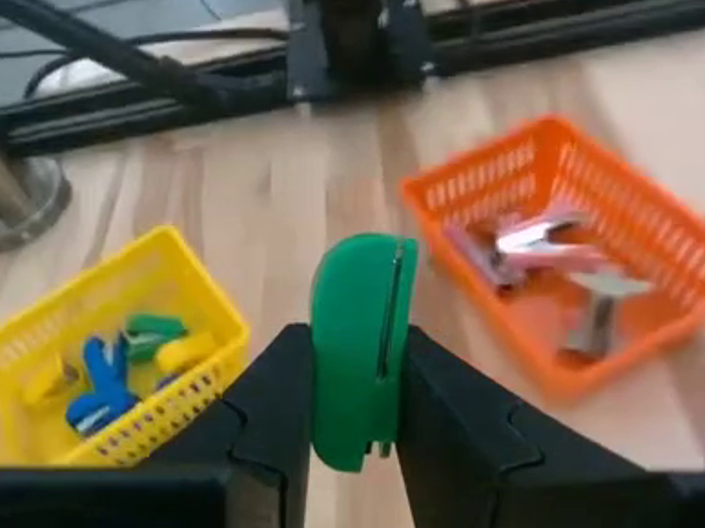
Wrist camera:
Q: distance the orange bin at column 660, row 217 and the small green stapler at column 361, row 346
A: approximately 281 millimeters
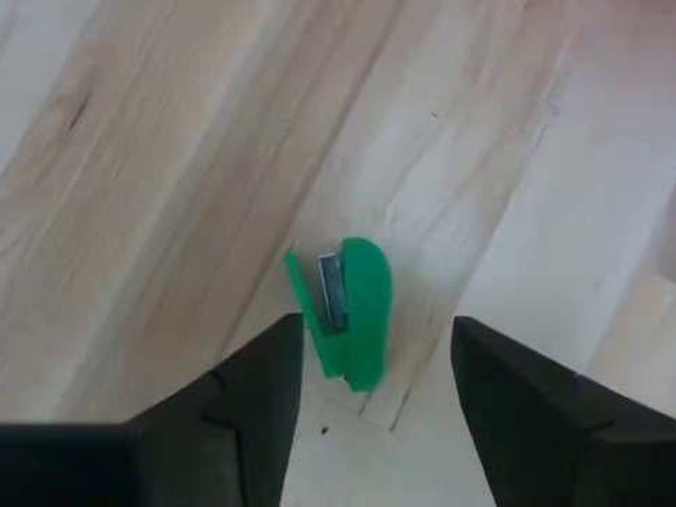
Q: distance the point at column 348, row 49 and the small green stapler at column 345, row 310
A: approximately 76 millimeters
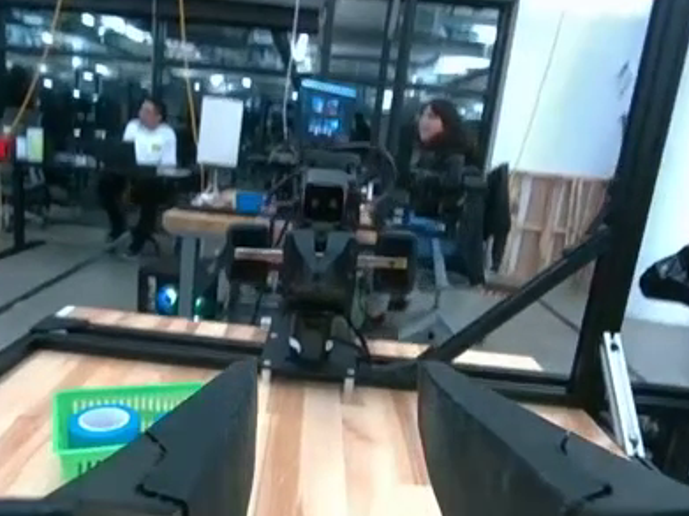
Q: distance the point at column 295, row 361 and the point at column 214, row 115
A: approximately 1655 millimeters
